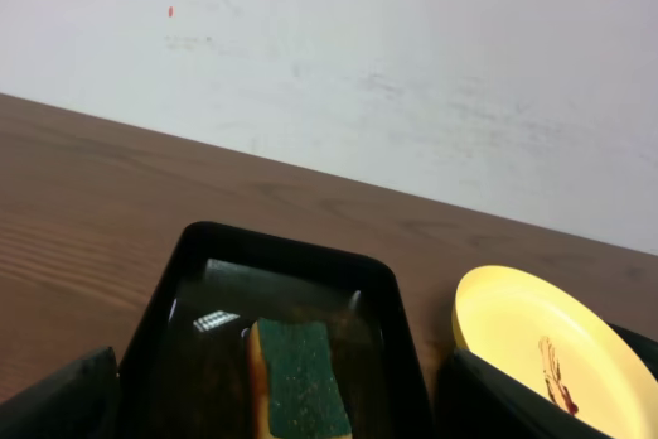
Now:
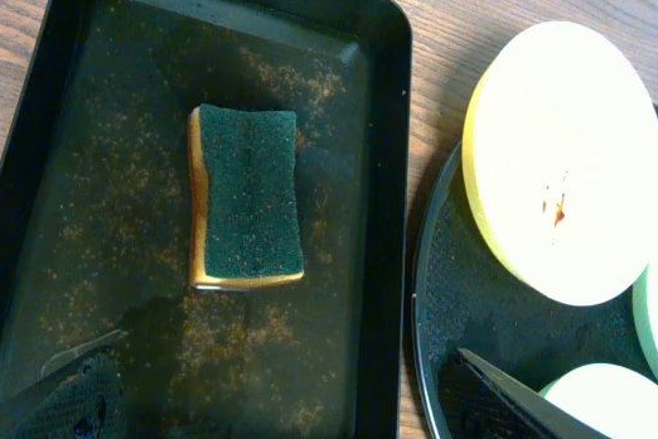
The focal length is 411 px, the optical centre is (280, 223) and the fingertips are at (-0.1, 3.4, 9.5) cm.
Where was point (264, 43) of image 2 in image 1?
[295, 294]
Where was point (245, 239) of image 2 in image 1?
[299, 411]
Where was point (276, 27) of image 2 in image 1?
[303, 283]
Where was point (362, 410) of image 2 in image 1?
out of view
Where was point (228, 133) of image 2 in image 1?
[279, 336]
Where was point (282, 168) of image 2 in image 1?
[321, 358]
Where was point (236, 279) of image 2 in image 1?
out of view
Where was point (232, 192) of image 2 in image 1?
[285, 376]
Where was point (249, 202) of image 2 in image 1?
[299, 384]
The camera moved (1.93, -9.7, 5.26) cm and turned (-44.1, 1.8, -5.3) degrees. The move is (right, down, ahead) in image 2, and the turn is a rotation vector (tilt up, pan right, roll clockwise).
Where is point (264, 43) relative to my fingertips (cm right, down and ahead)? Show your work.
Same point in image 1: (295, 294)
Lens distortion: small
Corrected for the turn = (295, 294) rotated by (44.1, -1.8, 5.3) degrees = (292, -56)
Parallax in y = -56 - 43 = -99 px
Pixels from centre = -56 - 223 = -279 px
Depth = (focal length * move down - pixels from centre * move ahead) / parallax = (411 * (-9.7) - (-279) * 5.26) / (-99) = (-3986.7 - (-1467.54)) / (-99) = -2519.16 / (-99) = 25.4 cm
Right of the camera = (x - centre x) * depth / focal length = (264 - 280) * 25.4 / 411 = -1.0 cm
Down from the camera = (y - centre y) * depth / focal length = (43 - 223) * 25.4 / 411 = -11.1 cm
From the fingertips = (right, down, depth) - fingertips = (-1.0, -11.1, 25.4) - (-0.1, 3.4, 9.5) = (-0.9, -14.5, 15.9) cm
Would closing now pinch that exact spot? no
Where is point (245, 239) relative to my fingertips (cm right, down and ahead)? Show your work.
Same point in image 1: (299, 411)
Lens distortion: small
Corrected for the turn = (299, 411) rotated by (44.1, -1.8, 5.3) degrees = (283, 78)
Parallax in y = 78 - 239 = -161 px
Pixels from centre = 78 - 223 = -145 px
Depth = (focal length * move down - pixels from centre * move ahead) / parallax = (411 * (-9.7) - (-145) * 5.26) / (-161) = (-3986.7 - (-762.7)) / (-161) = -3224 / (-161) = 20.0 cm
Right of the camera = (x - centre x) * depth / focal length = (245 - 280) * 20.0 / 411 = -1.7 cm
Down from the camera = (y - centre y) * depth / focal length = (239 - 223) * 20.0 / 411 = 0.8 cm
From the fingertips = (right, down, depth) - fingertips = (-1.7, 0.8, 20.0) - (-0.1, 3.4, 9.5) = (-1.6, -2.6, 10.5) cm
Would closing now pinch that exact spot? no
